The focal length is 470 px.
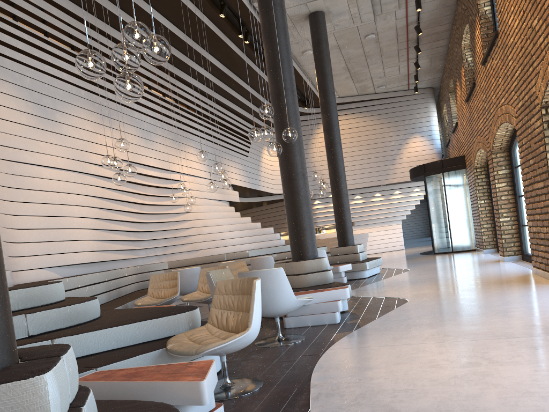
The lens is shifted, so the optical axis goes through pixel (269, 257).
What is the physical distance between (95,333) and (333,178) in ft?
26.7

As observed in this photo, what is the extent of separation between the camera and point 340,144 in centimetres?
1069

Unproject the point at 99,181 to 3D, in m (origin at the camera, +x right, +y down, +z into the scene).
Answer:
(-2.87, -1.28, 8.03)

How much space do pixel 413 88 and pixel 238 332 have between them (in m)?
17.1

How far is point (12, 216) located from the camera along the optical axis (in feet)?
19.8

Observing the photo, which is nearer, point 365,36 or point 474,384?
point 474,384

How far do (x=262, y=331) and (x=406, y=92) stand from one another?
1550 centimetres

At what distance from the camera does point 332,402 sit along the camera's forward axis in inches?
111

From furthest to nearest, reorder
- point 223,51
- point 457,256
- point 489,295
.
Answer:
point 457,256
point 223,51
point 489,295

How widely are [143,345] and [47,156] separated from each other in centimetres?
452

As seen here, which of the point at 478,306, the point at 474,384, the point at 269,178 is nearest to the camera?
the point at 474,384

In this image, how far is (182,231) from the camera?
1103cm

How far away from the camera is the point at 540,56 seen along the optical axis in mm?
5576

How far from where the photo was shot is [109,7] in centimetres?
824

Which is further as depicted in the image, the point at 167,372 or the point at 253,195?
the point at 253,195

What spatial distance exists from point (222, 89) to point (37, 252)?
8.30 metres

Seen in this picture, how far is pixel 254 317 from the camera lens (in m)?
3.26

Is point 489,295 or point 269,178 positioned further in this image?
point 269,178

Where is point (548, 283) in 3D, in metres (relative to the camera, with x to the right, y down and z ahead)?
(3.62, 0.34, 6.11)

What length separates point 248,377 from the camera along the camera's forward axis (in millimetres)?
3599

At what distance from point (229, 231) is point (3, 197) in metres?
6.51

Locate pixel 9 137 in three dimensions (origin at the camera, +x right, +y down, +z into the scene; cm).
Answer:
(-340, -157, 619)

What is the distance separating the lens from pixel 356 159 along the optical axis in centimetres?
1846
